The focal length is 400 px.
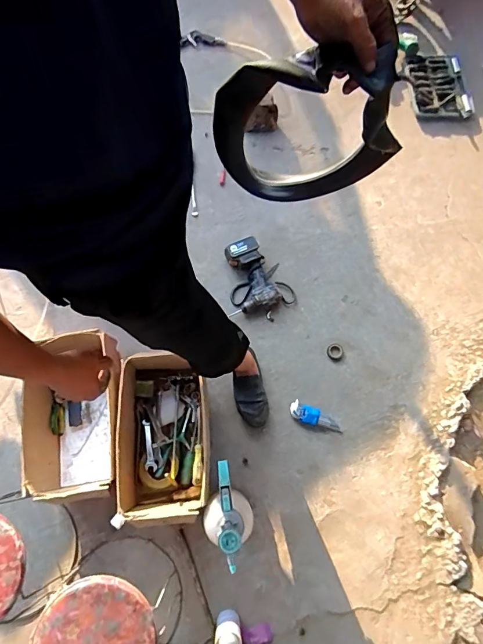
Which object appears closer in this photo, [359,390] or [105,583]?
[105,583]

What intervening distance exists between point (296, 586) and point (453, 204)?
54.45 inches

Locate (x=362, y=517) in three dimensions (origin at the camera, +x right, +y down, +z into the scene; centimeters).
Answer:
(35.3, 56.9, 117.2)

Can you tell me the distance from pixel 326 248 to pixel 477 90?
953 mm

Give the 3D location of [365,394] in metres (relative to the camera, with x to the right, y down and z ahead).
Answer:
(0.395, 0.232, 1.281)

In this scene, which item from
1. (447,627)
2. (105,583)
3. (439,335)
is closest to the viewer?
(105,583)

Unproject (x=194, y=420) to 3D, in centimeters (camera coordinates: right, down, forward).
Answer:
(-14.3, 29.8, 121.9)

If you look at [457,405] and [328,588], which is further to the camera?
[457,405]

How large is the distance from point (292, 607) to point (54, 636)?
599 millimetres

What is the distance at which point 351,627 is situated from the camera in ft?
3.570

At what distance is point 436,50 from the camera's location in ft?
5.367

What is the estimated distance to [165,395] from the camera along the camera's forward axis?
1228mm

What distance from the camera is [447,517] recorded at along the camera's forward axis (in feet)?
3.777

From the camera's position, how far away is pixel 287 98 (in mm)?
1573

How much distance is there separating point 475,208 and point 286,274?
29.78 inches

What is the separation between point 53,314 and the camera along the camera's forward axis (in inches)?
50.57

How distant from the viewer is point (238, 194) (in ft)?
4.841

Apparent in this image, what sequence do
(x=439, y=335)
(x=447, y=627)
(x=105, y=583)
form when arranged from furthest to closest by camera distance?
(x=439, y=335) > (x=447, y=627) > (x=105, y=583)

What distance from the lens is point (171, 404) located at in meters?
1.227

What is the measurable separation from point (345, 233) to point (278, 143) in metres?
0.448

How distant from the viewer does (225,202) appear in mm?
1478

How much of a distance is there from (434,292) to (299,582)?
1.008m

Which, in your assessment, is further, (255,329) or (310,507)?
(255,329)
